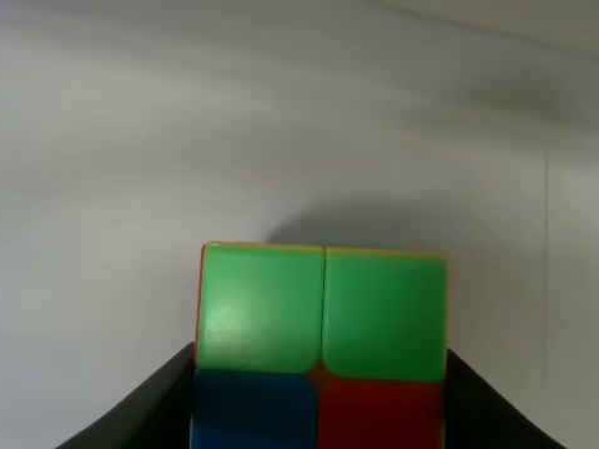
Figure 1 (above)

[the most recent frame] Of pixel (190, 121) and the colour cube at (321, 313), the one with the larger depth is pixel (190, 121).
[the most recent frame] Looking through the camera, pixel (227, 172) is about 15.9 cm away.
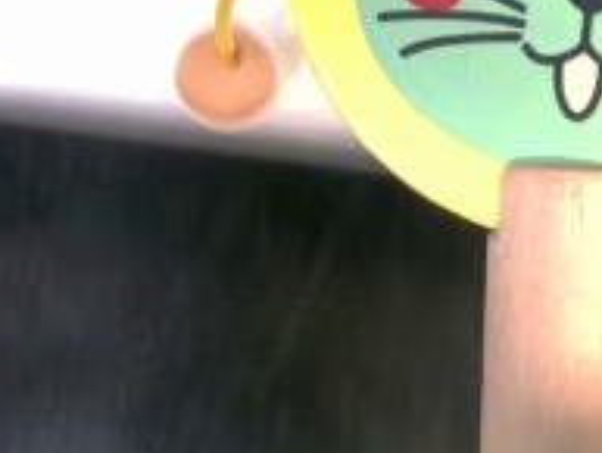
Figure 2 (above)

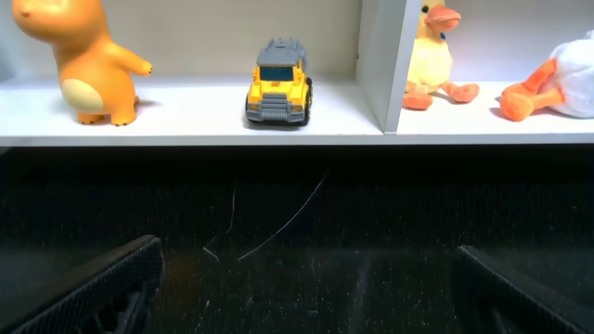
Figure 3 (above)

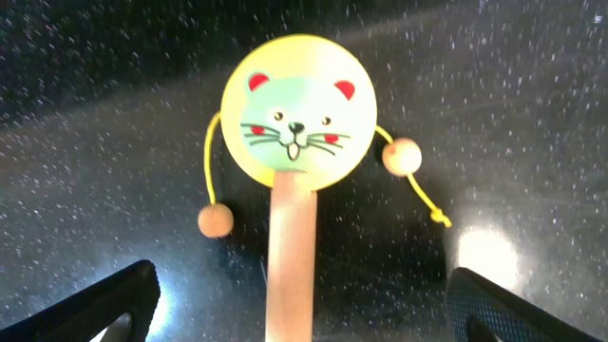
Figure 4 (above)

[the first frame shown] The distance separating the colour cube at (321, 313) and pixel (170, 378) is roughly 3.3 cm.
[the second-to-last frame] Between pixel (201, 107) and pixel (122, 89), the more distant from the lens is pixel (201, 107).
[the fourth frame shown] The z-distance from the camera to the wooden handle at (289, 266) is 9.5 cm.
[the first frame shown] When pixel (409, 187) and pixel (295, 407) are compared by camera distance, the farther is pixel (409, 187).
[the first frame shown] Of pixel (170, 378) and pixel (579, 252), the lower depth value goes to pixel (170, 378).
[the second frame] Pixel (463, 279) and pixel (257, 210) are 4.6 cm apart.
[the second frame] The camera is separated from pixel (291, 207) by 22.3 cm.
